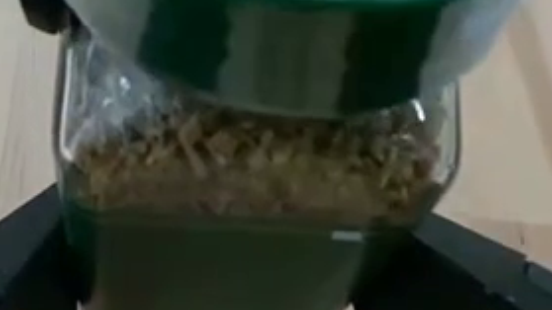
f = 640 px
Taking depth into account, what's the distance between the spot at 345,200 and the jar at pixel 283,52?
0.9 inches
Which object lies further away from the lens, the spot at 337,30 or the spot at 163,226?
The spot at 163,226
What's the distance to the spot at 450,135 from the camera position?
2.9 inches
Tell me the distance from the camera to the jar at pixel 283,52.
2.0 inches
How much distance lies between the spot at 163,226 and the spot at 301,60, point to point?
1.1 inches
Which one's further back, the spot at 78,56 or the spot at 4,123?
The spot at 4,123
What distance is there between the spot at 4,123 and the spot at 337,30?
5.1 inches
